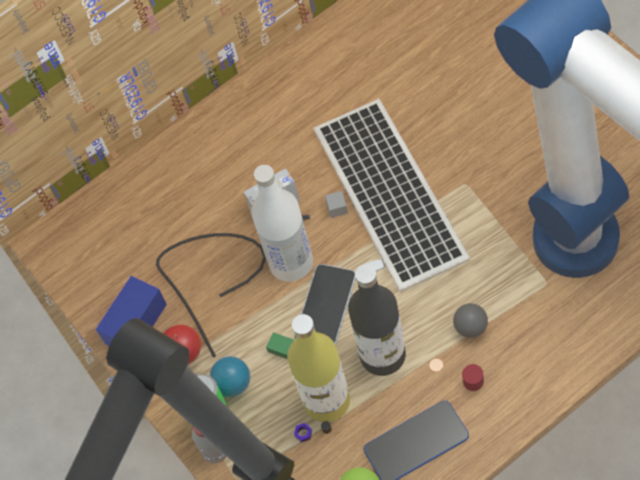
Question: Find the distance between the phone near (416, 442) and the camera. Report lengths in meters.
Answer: 2.32 m

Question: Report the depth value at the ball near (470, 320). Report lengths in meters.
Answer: 2.35 m

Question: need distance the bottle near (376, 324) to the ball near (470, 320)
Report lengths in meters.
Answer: 0.21 m

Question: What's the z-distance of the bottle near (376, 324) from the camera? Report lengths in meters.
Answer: 2.21 m

